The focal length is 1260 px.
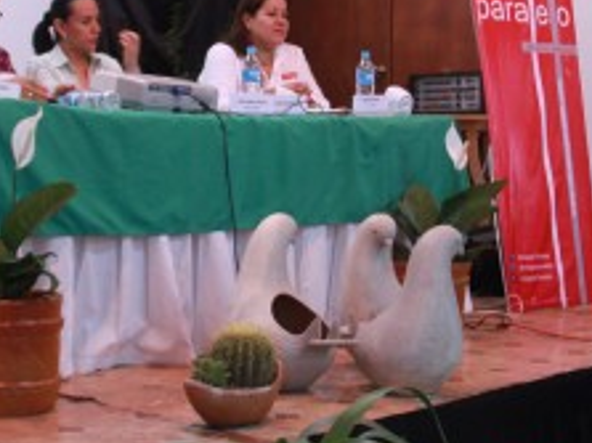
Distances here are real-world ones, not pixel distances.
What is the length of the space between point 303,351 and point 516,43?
2312 millimetres

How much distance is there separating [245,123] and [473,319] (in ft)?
4.00

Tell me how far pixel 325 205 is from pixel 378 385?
880 millimetres

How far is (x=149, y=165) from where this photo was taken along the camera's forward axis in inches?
131

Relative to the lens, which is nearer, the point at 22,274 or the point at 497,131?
the point at 22,274

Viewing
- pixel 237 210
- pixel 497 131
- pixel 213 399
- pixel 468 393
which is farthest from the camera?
pixel 497 131

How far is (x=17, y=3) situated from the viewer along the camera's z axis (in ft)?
20.7

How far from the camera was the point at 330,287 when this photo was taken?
13.0 ft

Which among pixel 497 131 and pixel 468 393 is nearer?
pixel 468 393

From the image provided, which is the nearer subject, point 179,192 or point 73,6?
point 179,192

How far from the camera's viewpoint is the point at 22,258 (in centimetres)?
276

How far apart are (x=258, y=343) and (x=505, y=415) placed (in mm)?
796

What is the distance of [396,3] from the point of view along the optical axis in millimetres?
6592

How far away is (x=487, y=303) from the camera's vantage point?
5.07 m

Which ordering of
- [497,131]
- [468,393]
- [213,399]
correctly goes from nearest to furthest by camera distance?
[213,399] → [468,393] → [497,131]

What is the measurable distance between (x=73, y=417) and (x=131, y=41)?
235cm

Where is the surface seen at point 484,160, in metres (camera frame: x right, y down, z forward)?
(0.84, -0.28, 5.66)

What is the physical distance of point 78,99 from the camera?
331cm

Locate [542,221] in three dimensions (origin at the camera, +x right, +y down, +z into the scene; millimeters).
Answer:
(950, -4, 4889)

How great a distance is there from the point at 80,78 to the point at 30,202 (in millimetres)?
1565

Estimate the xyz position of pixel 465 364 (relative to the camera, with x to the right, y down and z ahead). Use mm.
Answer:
(466, 390, 3521)

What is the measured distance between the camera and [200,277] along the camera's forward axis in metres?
3.55

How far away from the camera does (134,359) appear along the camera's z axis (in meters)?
3.44
